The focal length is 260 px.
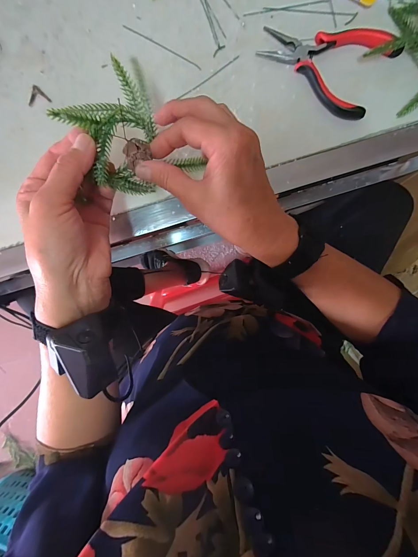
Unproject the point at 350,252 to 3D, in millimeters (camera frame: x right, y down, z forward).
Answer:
(266, -49, 496)

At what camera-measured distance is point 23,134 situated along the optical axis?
28.6 centimetres

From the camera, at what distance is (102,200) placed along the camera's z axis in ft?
0.808

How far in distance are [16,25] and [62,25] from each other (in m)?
0.048

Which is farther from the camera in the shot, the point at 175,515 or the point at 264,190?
the point at 264,190

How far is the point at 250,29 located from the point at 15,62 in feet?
0.817

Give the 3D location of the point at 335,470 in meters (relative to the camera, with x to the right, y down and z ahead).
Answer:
(0.081, 0.123, 0.170)

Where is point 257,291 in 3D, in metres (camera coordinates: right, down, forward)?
(0.043, 0.012, 0.237)

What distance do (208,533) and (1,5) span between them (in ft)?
1.603

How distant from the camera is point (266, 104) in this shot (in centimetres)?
28.3

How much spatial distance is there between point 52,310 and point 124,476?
13.8 cm

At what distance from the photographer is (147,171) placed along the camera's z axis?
0.700 feet

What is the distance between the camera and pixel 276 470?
0.172m

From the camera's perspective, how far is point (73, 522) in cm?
19.4

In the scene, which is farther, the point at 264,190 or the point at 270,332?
the point at 270,332

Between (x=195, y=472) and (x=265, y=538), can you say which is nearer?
(x=265, y=538)

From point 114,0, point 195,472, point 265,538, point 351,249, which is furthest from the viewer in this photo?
point 351,249

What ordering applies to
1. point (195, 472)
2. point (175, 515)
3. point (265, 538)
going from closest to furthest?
1. point (265, 538)
2. point (175, 515)
3. point (195, 472)

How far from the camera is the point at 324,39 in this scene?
268mm

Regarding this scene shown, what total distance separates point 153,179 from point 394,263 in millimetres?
620

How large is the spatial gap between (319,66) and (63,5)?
0.895ft

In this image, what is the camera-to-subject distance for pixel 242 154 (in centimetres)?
18.5

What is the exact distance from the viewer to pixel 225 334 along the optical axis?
0.311 m
